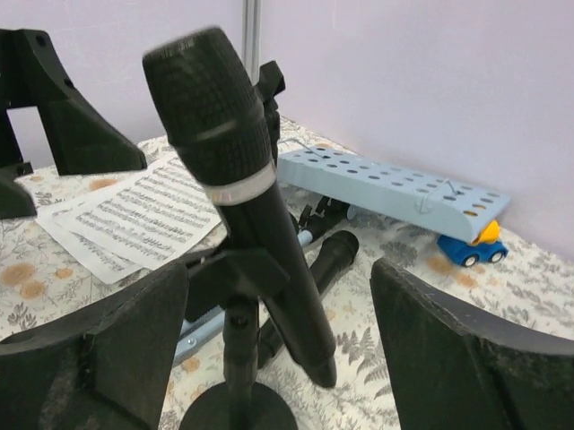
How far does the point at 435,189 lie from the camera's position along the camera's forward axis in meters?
0.627

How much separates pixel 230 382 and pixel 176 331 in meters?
0.163

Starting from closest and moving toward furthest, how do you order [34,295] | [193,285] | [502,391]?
[502,391]
[193,285]
[34,295]

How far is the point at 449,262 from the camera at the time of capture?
0.582 m

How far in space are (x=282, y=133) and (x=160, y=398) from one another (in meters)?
0.809

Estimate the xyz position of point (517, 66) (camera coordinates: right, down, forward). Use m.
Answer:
(0.337, -0.217, 0.571)

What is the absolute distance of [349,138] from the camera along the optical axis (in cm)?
84.8

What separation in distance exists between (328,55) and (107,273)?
60.1cm

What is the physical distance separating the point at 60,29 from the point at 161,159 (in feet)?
0.893

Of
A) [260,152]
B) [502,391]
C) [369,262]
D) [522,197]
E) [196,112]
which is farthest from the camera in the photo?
[522,197]

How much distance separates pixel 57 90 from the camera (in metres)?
0.255

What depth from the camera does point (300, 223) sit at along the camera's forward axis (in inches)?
23.42

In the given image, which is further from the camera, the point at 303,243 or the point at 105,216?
the point at 105,216

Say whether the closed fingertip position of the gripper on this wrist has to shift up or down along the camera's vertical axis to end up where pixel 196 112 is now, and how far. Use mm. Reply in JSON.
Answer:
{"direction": "up", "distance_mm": 60}

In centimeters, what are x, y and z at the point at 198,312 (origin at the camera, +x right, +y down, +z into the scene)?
(-5.1, 5.6, 22.1)

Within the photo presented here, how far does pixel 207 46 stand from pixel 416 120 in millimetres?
641

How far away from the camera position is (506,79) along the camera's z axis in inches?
23.11

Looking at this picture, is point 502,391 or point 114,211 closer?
point 502,391

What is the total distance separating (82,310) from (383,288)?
0.298 feet

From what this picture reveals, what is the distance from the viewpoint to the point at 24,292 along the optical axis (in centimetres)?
46.1

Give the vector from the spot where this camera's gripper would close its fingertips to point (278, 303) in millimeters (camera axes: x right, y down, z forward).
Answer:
(-2, 30, 71)

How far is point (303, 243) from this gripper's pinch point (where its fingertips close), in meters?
0.397

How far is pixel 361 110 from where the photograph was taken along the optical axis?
2.616ft

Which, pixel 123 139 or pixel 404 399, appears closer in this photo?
pixel 404 399

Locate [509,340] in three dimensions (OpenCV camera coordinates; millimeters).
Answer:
(40, 23, 69)

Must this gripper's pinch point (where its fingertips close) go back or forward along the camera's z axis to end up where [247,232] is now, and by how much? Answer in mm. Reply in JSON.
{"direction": "forward", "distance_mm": 41}

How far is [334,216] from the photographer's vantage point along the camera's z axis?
592 mm
